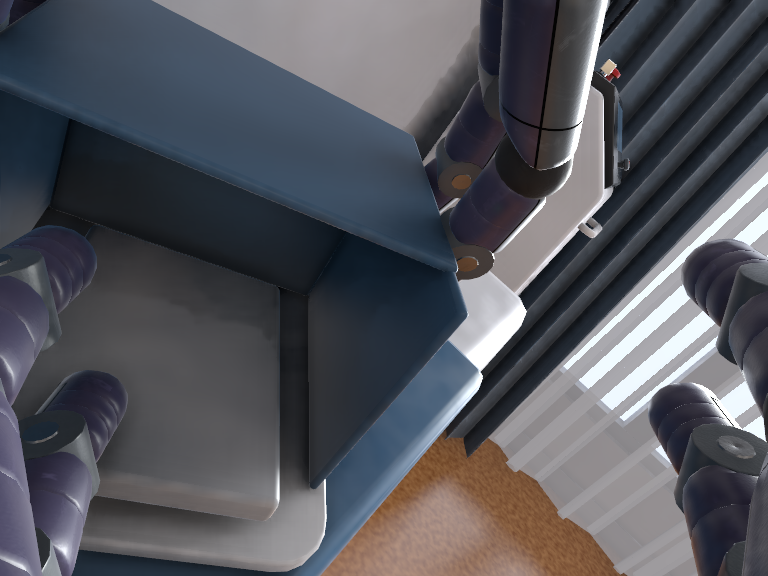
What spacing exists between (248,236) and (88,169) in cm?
7.6

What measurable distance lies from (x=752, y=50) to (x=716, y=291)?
1515 millimetres

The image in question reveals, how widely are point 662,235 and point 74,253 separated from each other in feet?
5.14

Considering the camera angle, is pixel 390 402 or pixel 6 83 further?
pixel 390 402

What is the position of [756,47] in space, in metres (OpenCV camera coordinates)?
(0.883, -0.570, 1.273)

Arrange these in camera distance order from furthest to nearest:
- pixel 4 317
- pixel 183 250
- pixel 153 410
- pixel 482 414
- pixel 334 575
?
pixel 482 414, pixel 334 575, pixel 183 250, pixel 153 410, pixel 4 317

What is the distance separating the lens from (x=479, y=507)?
1.67 meters

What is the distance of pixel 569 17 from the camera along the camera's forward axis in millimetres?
118

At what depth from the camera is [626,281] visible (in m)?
1.50

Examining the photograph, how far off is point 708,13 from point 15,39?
160.3cm

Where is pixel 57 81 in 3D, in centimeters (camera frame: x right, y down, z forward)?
(-8.1, -5.1, 13.3)

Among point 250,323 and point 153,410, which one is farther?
point 250,323

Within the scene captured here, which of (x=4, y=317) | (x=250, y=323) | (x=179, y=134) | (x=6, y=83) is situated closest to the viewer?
(x=4, y=317)

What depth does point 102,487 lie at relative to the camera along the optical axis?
0.16m

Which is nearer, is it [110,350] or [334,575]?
[110,350]

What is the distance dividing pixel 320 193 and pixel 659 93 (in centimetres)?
151.1

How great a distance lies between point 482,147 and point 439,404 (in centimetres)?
16.1

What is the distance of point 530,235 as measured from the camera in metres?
1.03

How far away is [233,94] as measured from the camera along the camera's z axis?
0.589ft

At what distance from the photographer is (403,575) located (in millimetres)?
1313

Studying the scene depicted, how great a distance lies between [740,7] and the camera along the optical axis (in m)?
1.27

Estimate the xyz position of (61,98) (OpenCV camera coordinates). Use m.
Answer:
(-0.077, -0.045, 0.128)

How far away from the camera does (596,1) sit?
117mm
